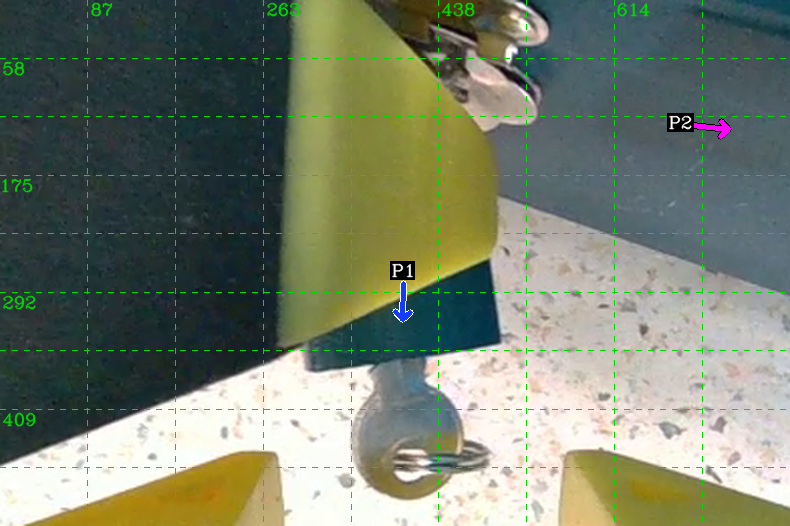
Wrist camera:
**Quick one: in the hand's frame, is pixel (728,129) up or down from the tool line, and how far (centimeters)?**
Up by 4 cm

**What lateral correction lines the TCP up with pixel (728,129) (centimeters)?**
Right by 4 cm

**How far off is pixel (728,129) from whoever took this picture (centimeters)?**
10 cm

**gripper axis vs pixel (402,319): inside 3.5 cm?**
Yes

